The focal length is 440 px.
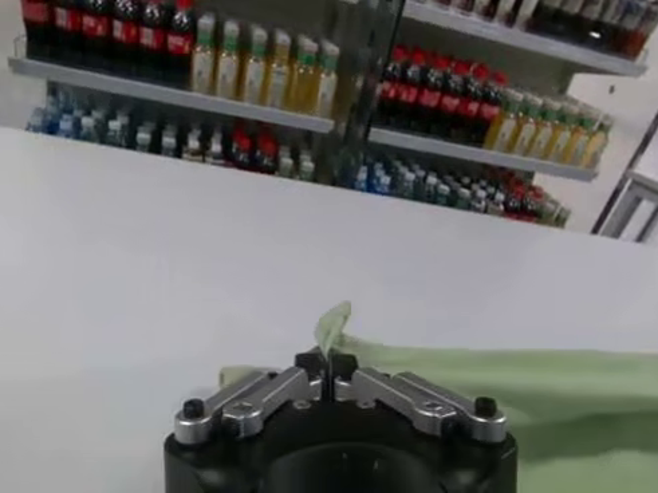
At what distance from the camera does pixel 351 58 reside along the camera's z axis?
124.6cm

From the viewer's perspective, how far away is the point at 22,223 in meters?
0.327

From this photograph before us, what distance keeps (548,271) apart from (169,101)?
1066 millimetres

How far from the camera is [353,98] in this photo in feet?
4.088

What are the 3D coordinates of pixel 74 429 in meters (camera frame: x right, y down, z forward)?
(-0.118, 0.085, 0.194)

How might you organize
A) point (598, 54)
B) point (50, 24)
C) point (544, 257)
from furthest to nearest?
1. point (598, 54)
2. point (50, 24)
3. point (544, 257)

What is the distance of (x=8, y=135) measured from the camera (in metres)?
0.461

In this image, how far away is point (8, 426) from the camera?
18.6 cm

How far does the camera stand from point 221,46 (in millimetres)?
1211

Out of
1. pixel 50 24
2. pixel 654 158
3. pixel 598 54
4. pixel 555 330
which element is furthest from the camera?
pixel 654 158

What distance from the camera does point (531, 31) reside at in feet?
4.568

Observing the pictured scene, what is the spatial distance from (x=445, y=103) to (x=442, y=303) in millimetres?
1148

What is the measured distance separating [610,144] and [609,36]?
0.351 metres

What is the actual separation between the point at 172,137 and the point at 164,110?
8.16 inches

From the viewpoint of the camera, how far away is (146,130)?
1311 mm

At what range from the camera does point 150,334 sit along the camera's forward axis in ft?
0.860

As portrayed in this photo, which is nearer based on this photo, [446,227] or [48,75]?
[446,227]

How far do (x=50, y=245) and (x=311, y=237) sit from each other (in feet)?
0.755

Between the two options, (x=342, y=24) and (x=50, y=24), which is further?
(x=342, y=24)

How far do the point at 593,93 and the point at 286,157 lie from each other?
46.16 inches

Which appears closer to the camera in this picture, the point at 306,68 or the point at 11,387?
the point at 11,387

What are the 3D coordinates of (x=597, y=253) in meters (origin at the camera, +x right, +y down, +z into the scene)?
(0.362, 0.010, 0.622)

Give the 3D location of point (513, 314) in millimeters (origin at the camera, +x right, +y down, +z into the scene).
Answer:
(168, 62, 415)
